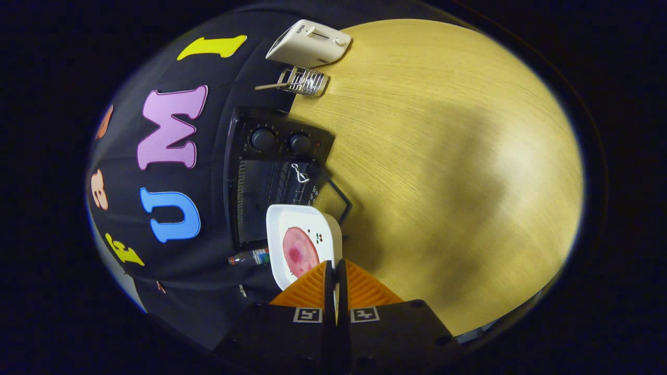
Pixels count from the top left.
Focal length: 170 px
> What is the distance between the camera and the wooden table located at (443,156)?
17.0 centimetres.
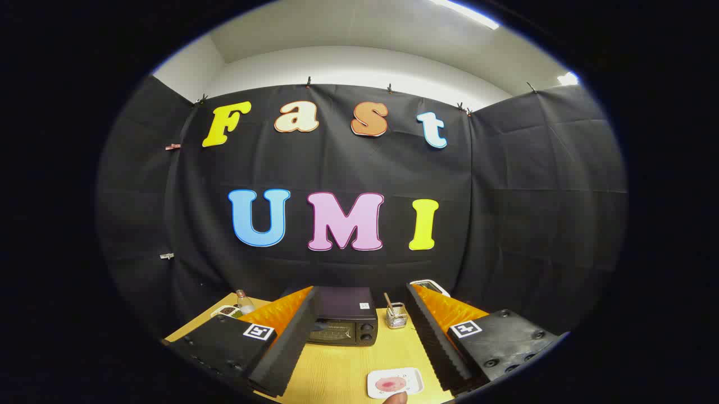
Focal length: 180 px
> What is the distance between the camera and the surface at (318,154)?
83.1 centimetres.
